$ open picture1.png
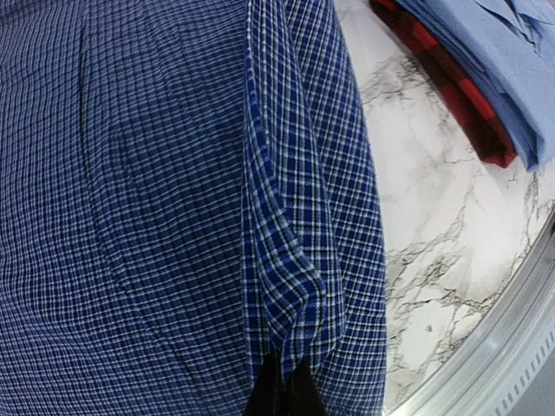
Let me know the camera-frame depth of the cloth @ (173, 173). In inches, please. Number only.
7.1
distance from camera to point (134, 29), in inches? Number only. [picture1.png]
7.7
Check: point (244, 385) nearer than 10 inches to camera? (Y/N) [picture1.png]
Y
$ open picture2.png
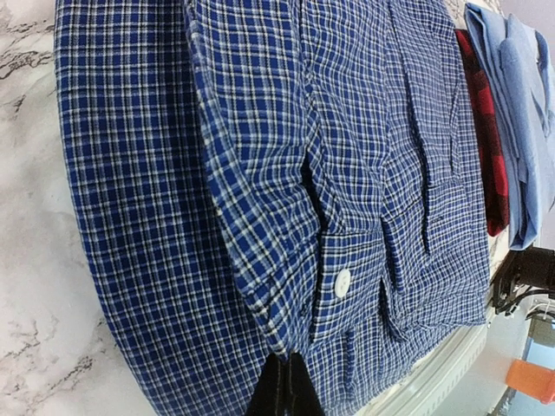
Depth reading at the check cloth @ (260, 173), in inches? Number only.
4.6
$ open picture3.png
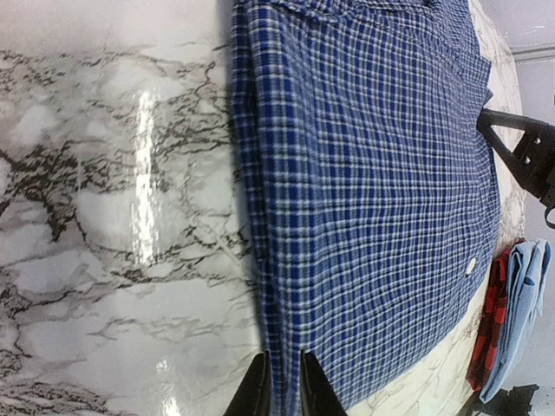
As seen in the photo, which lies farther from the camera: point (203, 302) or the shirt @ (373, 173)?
shirt @ (373, 173)
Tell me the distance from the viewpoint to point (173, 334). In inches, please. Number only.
4.0
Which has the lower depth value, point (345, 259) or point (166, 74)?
point (166, 74)
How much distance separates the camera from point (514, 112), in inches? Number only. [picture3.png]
16.3
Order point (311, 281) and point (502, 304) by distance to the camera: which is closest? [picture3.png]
point (311, 281)
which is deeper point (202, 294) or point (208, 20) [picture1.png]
point (208, 20)
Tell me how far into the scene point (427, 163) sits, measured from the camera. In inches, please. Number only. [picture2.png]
7.0
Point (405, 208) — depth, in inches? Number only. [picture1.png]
7.9
